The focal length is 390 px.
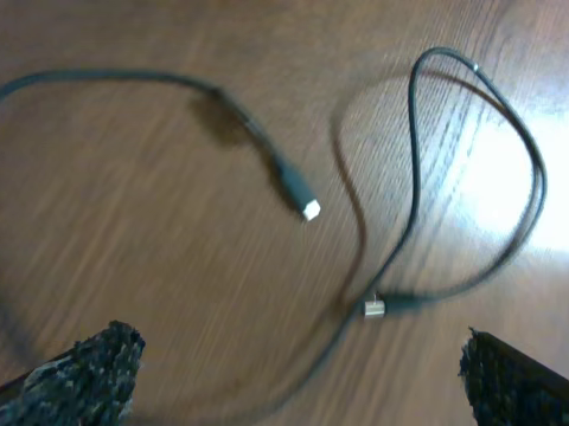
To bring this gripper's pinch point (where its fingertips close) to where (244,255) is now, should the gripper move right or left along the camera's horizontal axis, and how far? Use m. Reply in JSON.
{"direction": "left", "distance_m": 0.027}

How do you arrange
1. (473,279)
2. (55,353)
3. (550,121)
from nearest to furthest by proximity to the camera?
(55,353)
(473,279)
(550,121)

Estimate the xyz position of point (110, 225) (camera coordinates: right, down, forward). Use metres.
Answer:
(-0.090, 0.006, 0.205)

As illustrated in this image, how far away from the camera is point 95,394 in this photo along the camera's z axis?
7.9 centimetres

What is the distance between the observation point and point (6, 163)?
7.91 inches

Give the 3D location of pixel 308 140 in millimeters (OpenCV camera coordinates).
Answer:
(15, -43, 226)

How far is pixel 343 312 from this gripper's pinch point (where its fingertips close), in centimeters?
13.0

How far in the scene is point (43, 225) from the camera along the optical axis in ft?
0.66

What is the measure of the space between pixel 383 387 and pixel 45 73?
0.828 feet

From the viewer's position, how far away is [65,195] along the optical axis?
0.668ft

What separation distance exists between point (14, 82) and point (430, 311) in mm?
262

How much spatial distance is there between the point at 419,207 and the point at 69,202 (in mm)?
195

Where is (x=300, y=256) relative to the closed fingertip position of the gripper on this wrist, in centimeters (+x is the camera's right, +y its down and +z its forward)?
(0.4, -0.9, 12.4)

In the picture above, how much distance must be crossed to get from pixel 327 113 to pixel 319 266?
9.2 cm

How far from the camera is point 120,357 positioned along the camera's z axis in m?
0.09

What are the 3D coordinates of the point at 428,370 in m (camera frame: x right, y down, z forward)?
(0.087, 0.095, 0.225)

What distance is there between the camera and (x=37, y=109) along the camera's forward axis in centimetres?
20.5

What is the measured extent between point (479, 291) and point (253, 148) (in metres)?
0.17

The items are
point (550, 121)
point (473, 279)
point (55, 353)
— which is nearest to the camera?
point (55, 353)

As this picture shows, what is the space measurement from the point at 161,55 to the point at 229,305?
144mm

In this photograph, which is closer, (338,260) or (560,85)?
(338,260)

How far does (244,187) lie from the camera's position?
0.22m

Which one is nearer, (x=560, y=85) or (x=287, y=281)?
(x=287, y=281)

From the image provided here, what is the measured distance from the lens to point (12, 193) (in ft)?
0.66

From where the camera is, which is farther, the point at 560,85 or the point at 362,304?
the point at 560,85

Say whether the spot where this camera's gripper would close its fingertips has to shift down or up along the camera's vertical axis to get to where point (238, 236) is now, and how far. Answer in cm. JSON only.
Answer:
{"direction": "up", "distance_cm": 2.1}

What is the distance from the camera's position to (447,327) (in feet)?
0.75
